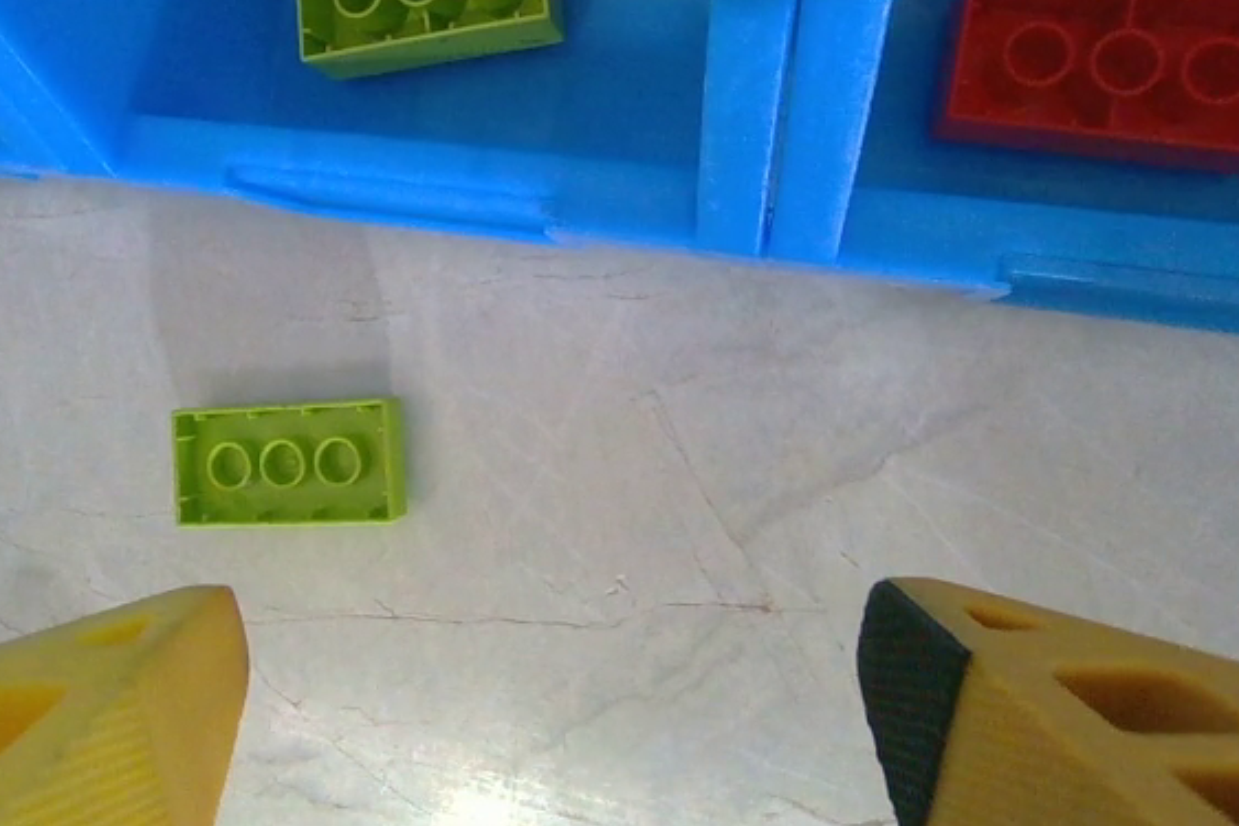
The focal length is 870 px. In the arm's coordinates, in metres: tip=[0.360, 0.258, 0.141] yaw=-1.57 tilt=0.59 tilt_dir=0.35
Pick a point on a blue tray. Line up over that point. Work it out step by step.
Blue tray: at (793, 16)
Where the gripper would land: (666, 488)
Gap right in the image ≈ 0.029 m
Gap up in the image ≈ 0.075 m
Image right, in the arm's axes = (cos(yaw), sin(yaw)) = (cos(-1.57), sin(-1.57)) = (0.001, -1.000)
Image up, in the arm's axes = (-sin(yaw), cos(yaw)) = (1.000, 0.001)
Move = gap right × image right + gap up × image up = 0.029 × (0.001, -1.000) + 0.075 × (1.000, 0.001) = (0.075, -0.029) m
Target = tip + move = (0.360, 0.258) + (0.075, -0.029) = (0.435, 0.229) m
Distance to move = √(0.075² + (-0.029)²) = 0.080 m
Lined up to begin with (within 0.02 m)? 0.080 ≥ 0.02, so no
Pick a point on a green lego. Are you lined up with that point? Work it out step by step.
Green lego: at (287, 461)
Where the gripper would land: (666, 488)
Gap right in the image ≈ -0.099 m
Gap up in the image ≈ 0.006 m
Image right, in the arm's axes = (cos(yaw), sin(yaw)) = (cos(-1.57), sin(-1.57)) = (0.001, -1.000)
Image up, in the arm's axes = (-sin(yaw), cos(yaw)) = (1.000, 0.001)
Move = gap right × image right + gap up × image up = -0.099 × (0.001, -1.000) + 0.006 × (1.000, 0.001) = (0.006, 0.099) m
Target = tip + move = (0.360, 0.258) + (0.006, 0.099) = (0.366, 0.357) m
Distance to move = √(0.006² + 0.099²) = 0.099 m
Lined up (within 0.02 m)? 0.099 ≥ 0.02, so no
